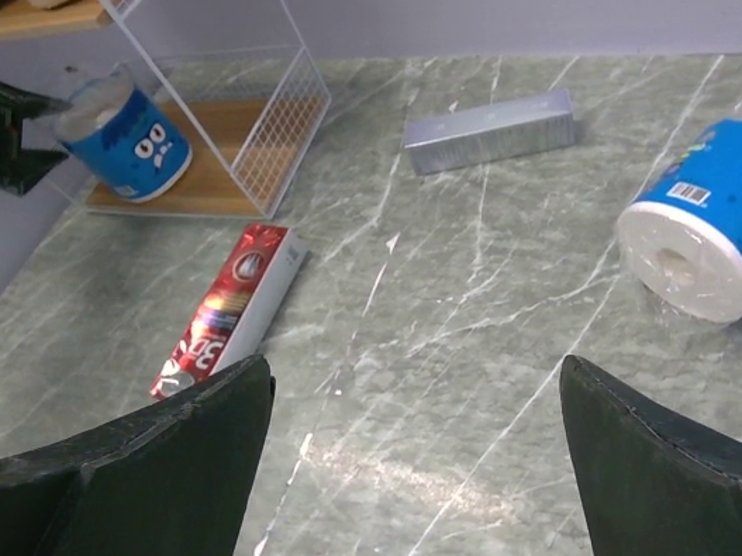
Suppose the grey bar leans over sideways onto the roll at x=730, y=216. Which side of the grey bar should be propped, right or left, camera's view?
right
Suppose you tipped the photo onto its side so its top edge faced right. Which of the roll or the grey bar would sit nearer the right edge?
the grey bar
From the camera's view, to catch the grey bar before it topples sideways into the roll, put the support on its left or right side?
right
Is the claim 'the grey bar is nearer the camera than the roll' false?
yes
If a sensor reports each object's distance from the lens in meters, which reading would be lower, the grey bar or the roll?
the roll
